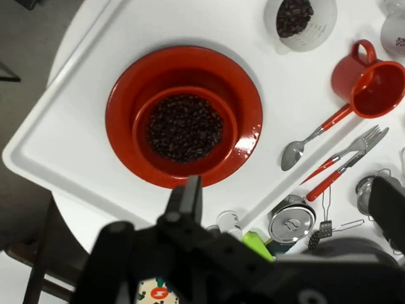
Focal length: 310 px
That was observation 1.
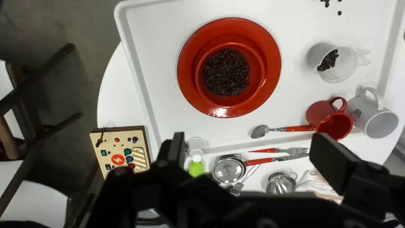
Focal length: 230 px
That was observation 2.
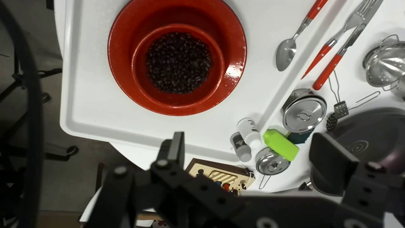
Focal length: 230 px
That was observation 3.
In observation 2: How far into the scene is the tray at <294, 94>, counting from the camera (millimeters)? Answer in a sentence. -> Looking through the camera, the tray at <294, 94> is about 644 mm away.
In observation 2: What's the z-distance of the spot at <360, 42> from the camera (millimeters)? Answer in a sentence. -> By my estimate, the spot at <360, 42> is 577 mm from the camera.
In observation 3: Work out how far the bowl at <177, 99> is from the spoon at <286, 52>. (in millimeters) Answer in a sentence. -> The bowl at <177, 99> and the spoon at <286, 52> are 247 mm apart.
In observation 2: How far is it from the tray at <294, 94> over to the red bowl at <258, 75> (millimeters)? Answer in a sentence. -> The 3D distance between the tray at <294, 94> and the red bowl at <258, 75> comes to 141 mm.
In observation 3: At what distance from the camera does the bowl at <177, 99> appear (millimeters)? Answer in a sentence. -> The bowl at <177, 99> has a depth from the camera of 480 mm.
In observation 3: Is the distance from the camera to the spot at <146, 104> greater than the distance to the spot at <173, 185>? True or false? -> true
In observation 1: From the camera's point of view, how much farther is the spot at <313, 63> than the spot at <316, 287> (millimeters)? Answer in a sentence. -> The depth of the spot at <313, 63> minus the depth of the spot at <316, 287> comes out to 439 mm.
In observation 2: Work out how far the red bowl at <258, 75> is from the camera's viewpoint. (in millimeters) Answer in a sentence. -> Relative to the camera, the red bowl at <258, 75> sits at a depth of 578 mm.
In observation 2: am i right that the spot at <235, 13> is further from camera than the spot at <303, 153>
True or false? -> false
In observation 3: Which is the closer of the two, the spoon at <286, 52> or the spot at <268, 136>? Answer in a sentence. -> Looking at the spoon at <286, 52> and the spot at <268, 136>, the camera sits closer to the spoon at <286, 52>.
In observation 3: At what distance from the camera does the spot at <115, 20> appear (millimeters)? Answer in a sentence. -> Looking through the camera, the spot at <115, 20> is about 390 mm away.
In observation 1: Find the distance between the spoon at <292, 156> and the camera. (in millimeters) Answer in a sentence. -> By my estimate, the spoon at <292, 156> is 597 mm from the camera.
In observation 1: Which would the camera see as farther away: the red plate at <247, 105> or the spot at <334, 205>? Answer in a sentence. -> Comparing how far the red plate at <247, 105> and the spot at <334, 205> are from the camera, the farther is the spot at <334, 205>.
